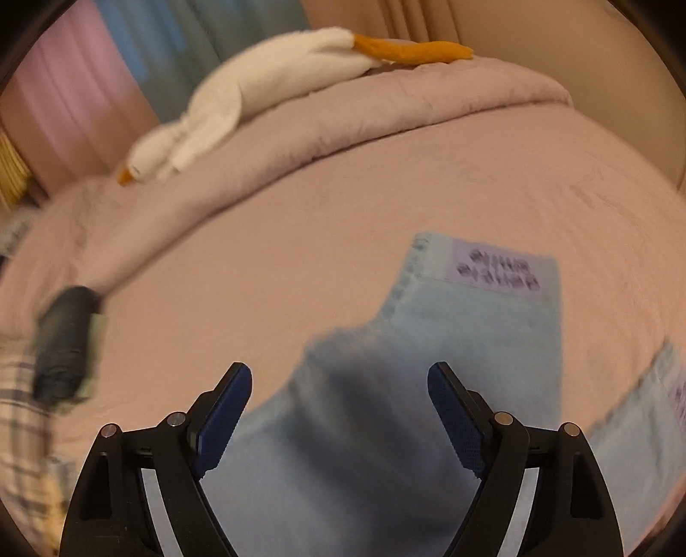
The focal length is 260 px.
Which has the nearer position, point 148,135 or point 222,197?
point 222,197

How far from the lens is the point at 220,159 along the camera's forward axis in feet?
1.244

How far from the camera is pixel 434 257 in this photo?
236mm

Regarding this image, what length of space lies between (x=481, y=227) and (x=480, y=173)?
0.103 m

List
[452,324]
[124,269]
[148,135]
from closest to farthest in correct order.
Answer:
[452,324] < [124,269] < [148,135]

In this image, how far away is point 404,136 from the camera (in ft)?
1.221

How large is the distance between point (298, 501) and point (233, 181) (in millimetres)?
422

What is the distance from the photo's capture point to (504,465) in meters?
0.049

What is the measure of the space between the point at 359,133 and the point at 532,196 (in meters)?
0.273

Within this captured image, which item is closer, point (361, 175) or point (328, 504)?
point (328, 504)

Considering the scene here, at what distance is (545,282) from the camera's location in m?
0.185

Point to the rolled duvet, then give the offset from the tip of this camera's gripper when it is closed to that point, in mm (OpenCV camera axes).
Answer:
(343, 128), offset (2, -295, 228)

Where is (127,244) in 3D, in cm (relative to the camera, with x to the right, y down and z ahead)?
(-40.1, -9.0, 37.1)

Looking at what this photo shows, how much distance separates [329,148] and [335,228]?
175 mm

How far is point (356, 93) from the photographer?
37.3 centimetres

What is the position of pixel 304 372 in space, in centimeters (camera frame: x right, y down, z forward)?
(-3.1, 6.6, 21.3)

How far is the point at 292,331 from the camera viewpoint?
0.239 metres

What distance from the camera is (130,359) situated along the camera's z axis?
0.291 metres
